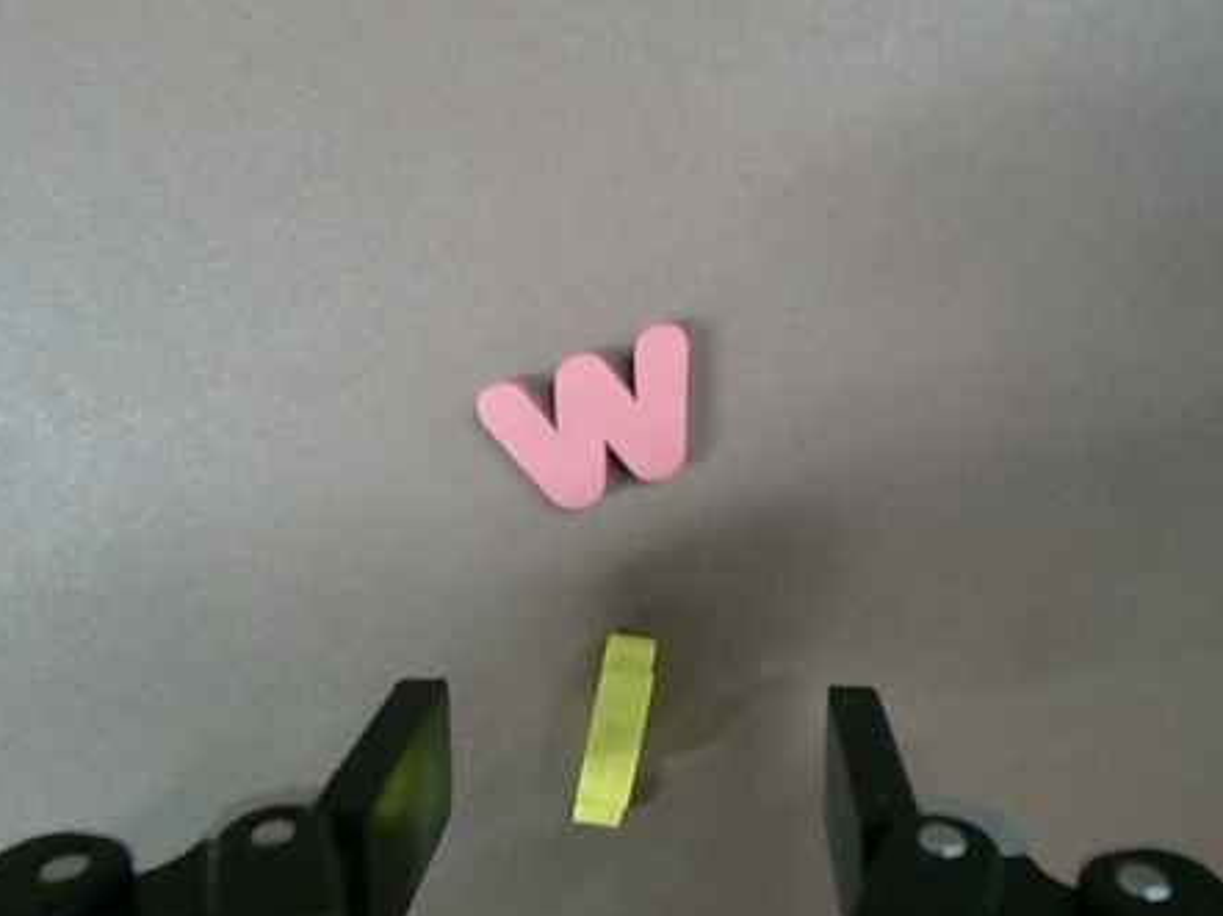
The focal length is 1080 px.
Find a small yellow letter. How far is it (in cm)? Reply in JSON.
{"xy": [618, 729], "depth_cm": 17.0}
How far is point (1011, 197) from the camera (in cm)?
17.9
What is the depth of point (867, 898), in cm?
10.5
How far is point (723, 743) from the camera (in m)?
0.19
